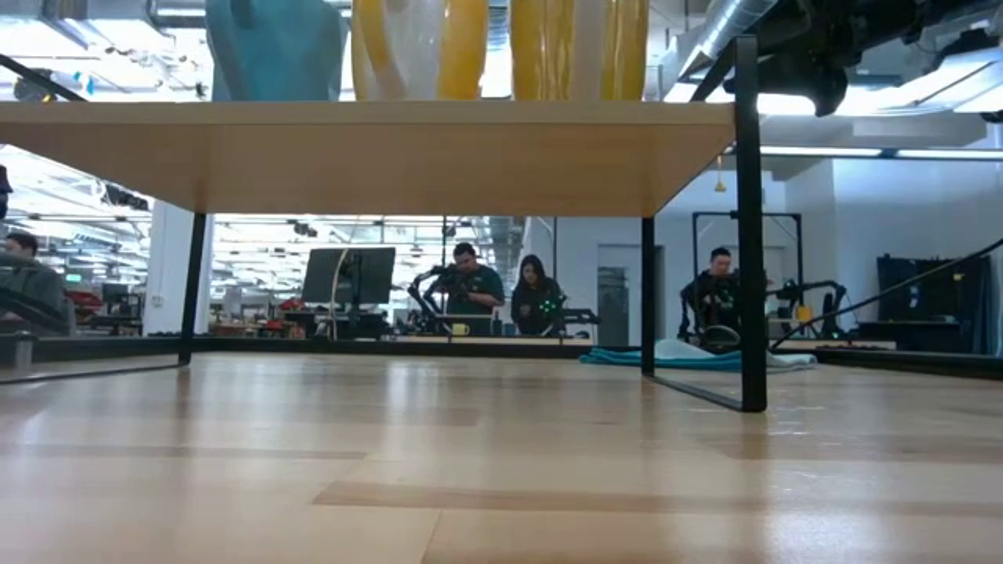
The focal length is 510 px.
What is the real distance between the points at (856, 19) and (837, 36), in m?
0.050
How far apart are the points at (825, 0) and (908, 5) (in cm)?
8.6
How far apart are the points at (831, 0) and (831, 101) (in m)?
0.142
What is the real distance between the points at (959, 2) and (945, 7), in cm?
0.9
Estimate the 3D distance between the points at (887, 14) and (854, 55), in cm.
3.6
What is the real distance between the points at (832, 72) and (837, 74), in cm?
0.4
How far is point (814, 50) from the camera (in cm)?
46.7
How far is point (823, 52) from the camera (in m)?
0.459
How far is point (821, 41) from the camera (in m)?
0.445
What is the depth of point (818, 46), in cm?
44.9
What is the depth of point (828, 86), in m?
0.504
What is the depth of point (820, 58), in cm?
46.6
